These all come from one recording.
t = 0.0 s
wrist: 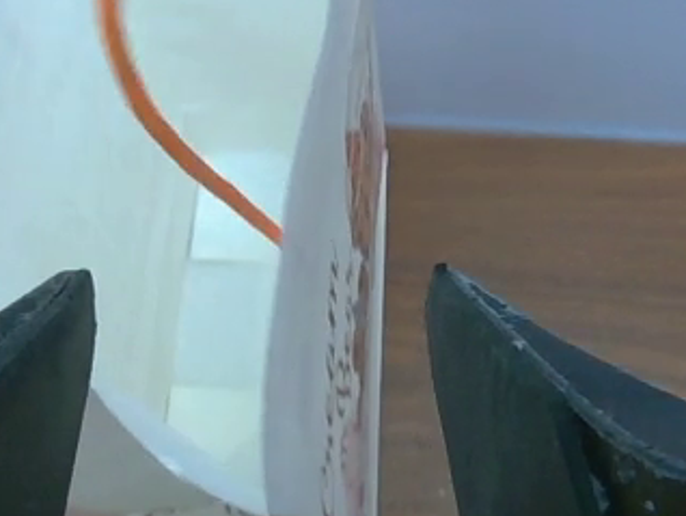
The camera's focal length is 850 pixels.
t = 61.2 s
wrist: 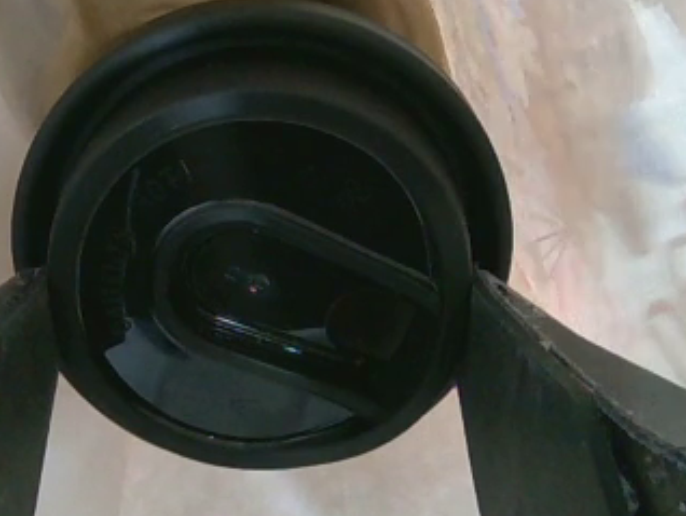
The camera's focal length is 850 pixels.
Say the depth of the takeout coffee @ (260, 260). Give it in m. 0.137 meters
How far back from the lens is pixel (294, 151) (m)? 0.130 meters
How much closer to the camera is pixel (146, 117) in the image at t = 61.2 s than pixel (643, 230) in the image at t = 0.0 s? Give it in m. 0.353 meters
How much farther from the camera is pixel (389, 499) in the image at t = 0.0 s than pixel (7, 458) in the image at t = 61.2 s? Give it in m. 0.322 meters
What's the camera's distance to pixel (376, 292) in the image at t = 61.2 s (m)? 0.138 meters
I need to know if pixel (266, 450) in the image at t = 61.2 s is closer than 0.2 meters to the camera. yes
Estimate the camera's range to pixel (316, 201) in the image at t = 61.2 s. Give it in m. 0.133 meters
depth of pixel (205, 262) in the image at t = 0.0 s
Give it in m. 0.481 meters
